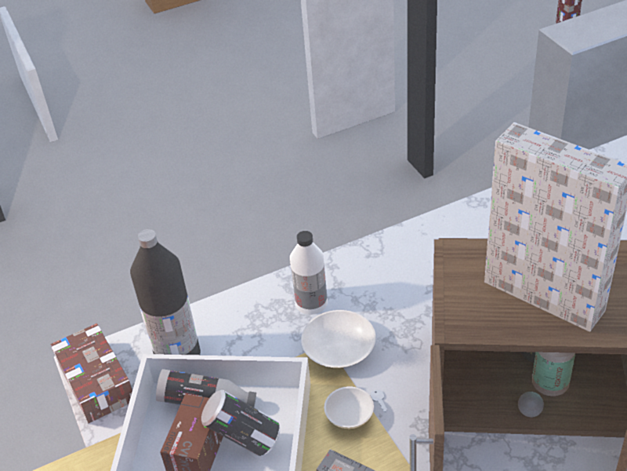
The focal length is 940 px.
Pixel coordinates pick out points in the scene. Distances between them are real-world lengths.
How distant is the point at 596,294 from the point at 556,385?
0.909 feet

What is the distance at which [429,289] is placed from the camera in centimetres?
187.1

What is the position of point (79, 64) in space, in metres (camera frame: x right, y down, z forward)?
(-1.067, -0.777, 4.283)

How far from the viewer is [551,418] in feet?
5.284

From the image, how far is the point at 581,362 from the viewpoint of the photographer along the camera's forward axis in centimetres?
169.4

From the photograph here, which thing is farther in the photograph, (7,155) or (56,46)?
(56,46)

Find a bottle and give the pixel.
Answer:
[196,386]

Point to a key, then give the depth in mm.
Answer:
(378, 398), 1682 mm

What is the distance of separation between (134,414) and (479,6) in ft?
10.813

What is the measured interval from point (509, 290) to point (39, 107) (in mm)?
2695

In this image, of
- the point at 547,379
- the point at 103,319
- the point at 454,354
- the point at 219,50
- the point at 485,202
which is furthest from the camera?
the point at 219,50

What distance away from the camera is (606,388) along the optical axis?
1.649 metres

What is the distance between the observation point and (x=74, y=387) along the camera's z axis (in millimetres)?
1676

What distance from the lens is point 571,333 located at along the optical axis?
1463 millimetres

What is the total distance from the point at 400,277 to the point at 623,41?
0.843 m

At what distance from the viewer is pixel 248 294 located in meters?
1.895

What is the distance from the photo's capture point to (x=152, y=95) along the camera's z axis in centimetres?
406.2

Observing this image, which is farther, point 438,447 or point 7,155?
point 7,155

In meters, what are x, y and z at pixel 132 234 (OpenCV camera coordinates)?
(-0.660, -0.004, 3.419)
